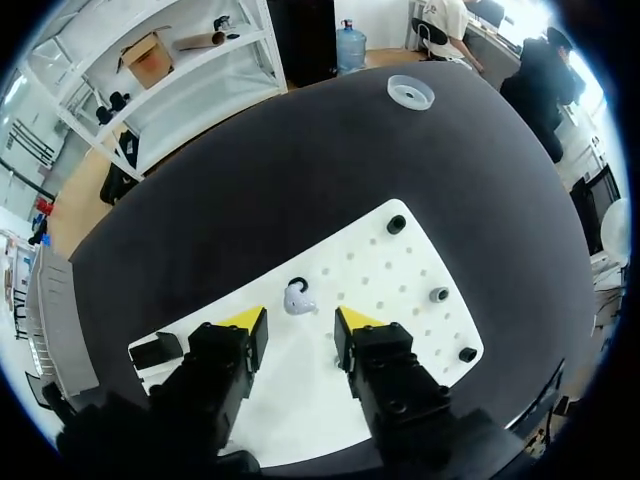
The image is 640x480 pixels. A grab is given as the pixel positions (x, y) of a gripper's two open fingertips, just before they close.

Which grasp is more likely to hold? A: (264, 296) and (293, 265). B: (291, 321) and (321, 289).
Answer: B

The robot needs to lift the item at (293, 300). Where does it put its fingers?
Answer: [[272, 319], [331, 281]]

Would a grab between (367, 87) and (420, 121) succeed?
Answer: No

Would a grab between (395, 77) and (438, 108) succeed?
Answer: Yes

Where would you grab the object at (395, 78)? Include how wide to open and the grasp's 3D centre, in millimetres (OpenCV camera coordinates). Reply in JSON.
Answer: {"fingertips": [[378, 88], [434, 94]], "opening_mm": 82, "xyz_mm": [127, -180, 200]}

